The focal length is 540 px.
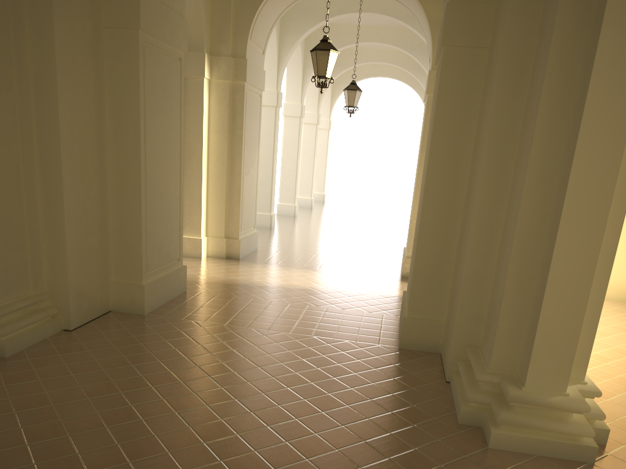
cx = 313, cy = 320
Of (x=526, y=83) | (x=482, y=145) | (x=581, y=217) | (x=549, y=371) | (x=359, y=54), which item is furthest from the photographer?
(x=359, y=54)

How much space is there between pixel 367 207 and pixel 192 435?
930 inches

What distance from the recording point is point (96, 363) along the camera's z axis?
5699 millimetres

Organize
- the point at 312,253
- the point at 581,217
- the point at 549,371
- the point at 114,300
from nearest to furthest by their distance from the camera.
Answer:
the point at 581,217 → the point at 549,371 → the point at 114,300 → the point at 312,253

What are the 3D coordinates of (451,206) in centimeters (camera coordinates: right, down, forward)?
(166, -135, 640)

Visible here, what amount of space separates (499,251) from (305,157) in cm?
1918

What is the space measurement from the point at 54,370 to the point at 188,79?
723cm

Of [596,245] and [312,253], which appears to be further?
[312,253]

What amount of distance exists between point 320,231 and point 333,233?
0.45 meters

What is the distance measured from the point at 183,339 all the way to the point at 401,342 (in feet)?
9.06

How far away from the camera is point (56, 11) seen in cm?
560

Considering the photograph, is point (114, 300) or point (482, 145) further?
point (114, 300)

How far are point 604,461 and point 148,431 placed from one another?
3.87 m

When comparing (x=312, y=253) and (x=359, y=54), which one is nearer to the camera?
(x=312, y=253)

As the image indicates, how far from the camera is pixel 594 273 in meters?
4.35

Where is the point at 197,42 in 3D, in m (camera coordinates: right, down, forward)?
(-2.21, -5.30, 10.22)

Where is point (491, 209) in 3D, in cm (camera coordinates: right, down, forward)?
(180, -112, 539)

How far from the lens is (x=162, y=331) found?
22.4 feet

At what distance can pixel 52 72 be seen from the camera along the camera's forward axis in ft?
18.8

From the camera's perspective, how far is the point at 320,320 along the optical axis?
7.84 meters

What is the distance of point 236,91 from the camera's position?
35.3 ft

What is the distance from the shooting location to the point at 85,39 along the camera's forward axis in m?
6.15

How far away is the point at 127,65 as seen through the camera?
21.5ft
